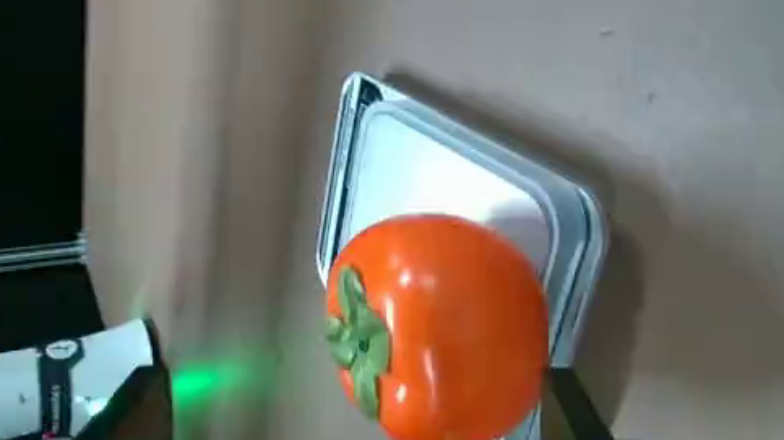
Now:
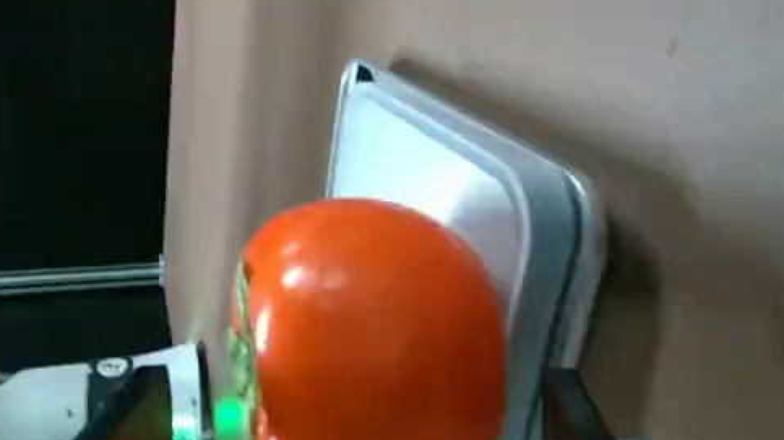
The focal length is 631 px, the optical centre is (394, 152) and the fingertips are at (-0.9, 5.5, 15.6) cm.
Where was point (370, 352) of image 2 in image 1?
[465, 331]
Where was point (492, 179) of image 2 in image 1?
[525, 194]
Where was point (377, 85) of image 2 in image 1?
[395, 104]
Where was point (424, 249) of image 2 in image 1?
[491, 253]
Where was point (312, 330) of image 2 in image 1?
[426, 317]
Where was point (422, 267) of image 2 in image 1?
[496, 267]
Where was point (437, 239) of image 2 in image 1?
[497, 245]
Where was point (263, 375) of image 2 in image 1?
[393, 350]
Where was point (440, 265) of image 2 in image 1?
[507, 264]
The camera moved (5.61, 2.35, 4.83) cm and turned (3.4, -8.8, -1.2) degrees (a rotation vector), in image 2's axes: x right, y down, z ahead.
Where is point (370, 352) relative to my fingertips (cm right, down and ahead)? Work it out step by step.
In image 1: (465, 331)
Lens distortion: small
Without the rotation = (465, 331) rotated by (-3.4, 8.8, 1.2) degrees = (564, 381)
Disparity in x = 564 - 370 = 194 px
Pixels from centre = 564 - 394 = 170 px
Depth = (focal length * move right - pixels from centre * move ahead) / disparity = (631 * 5.61 - 170 * 4.83) / 194 = (3539.91 - 821.1) / 194 = 2718.81 / 194 = 14.0 cm
Right of the camera = (x - centre x) * depth / focal length = (370 - 394) * 14.0 / 631 = -0.5 cm
Down from the camera = (y - centre y) * depth / focal length = (352 - 152) * 14.0 / 631 = 4.4 cm
Offset = (right, down, depth) - fingertips = (-0.5, 4.4, 14.0) - (-0.9, 5.5, 15.6) = (0.4, -1.1, -1.6) cm
Between the fingers? maybe
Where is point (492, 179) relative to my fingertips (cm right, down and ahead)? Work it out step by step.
In image 1: (525, 194)
Lens distortion: small
Without the rotation = (525, 194) rotated by (-3.4, 8.8, 1.2) degrees = (630, 239)
Disparity in x = 630 - 492 = 138 px
Pixels from centre = 630 - 394 = 236 px
Depth = (focal length * move right - pixels from centre * move ahead) / disparity = (631 * 5.61 - 236 * 4.83) / 138 = (3539.91 - 1139.88) / 138 = 2400.03 / 138 = 17.4 cm
Right of the camera = (x - centre x) * depth / focal length = (492 - 394) * 17.4 / 631 = 2.7 cm
Down from the camera = (y - centre y) * depth / focal length = (179 - 152) * 17.4 / 631 = 0.7 cm
Offset = (right, down, depth) - fingertips = (2.7, 0.7, 17.4) - (-0.9, 5.5, 15.6) = (3.6, -4.8, 1.8) cm
Between the fingers? no
